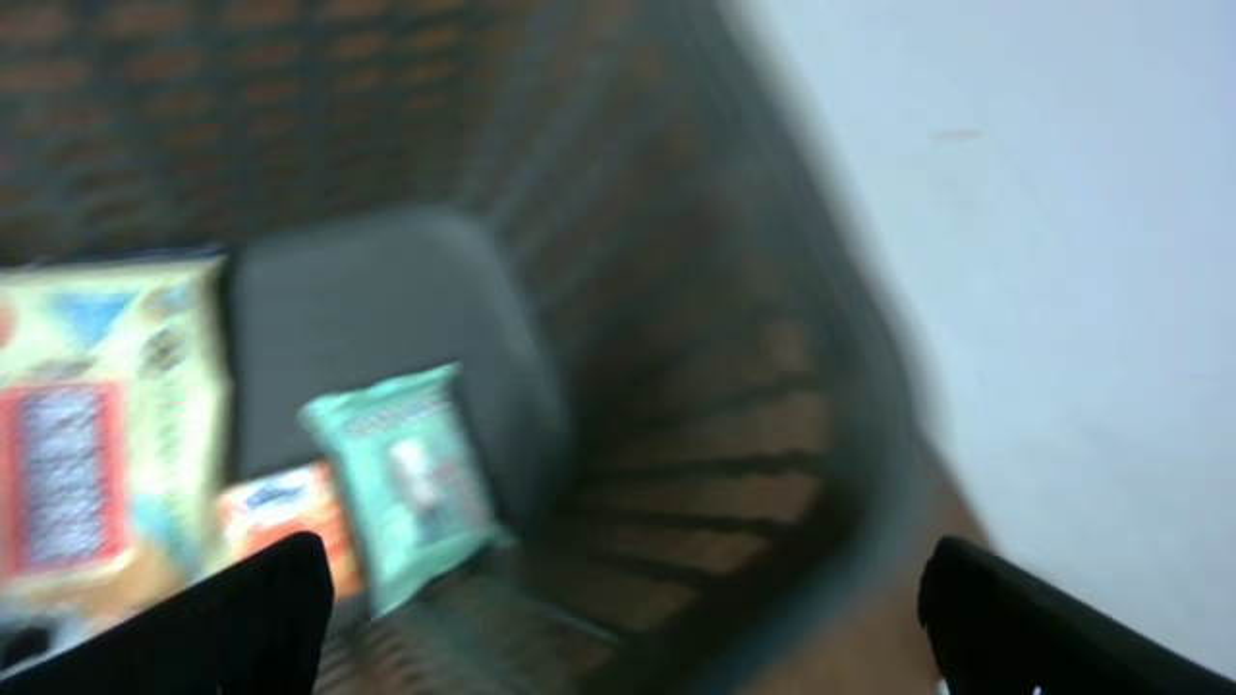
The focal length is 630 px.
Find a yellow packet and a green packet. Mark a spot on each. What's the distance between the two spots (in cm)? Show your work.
Yellow packet: pixel (107, 425), depth ≈ 29.8 cm
Green packet: pixel (410, 483), depth ≈ 36.4 cm
Difference in the image plane ≈ 13.1 cm
Depth difference = 36.4 - 29.8 = 6.6 cm
Total distance = sqrt(difference in the image plane^2 + depth difference^2) = sqrt(13.1^2 + 6.6^2) = 14.7 cm
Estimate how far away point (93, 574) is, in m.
0.286
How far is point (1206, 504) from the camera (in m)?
0.473
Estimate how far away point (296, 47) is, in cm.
25.6
